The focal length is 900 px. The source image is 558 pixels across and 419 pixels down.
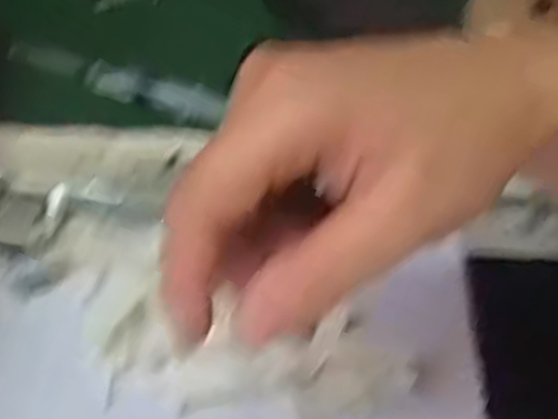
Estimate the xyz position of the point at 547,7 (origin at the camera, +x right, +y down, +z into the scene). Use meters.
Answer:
(0.167, -0.127, 0.601)

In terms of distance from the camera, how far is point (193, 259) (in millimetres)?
259

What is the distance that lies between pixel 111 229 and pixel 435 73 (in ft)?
0.826

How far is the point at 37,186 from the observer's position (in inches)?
19.11

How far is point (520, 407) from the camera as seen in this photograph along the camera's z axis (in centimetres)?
98.6

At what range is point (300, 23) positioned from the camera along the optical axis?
1.969 feet

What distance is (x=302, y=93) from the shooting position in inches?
9.89

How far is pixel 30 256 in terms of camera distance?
45.8 centimetres

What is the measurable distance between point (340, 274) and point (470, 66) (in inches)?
2.96

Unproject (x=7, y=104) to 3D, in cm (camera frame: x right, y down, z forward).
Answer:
(-16.9, -6.5, 54.8)

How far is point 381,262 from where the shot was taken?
0.831ft

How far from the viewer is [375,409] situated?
0.428 meters

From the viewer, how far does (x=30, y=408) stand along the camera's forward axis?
16.47 inches

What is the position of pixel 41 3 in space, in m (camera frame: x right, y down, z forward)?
(-0.179, -0.155, 0.669)
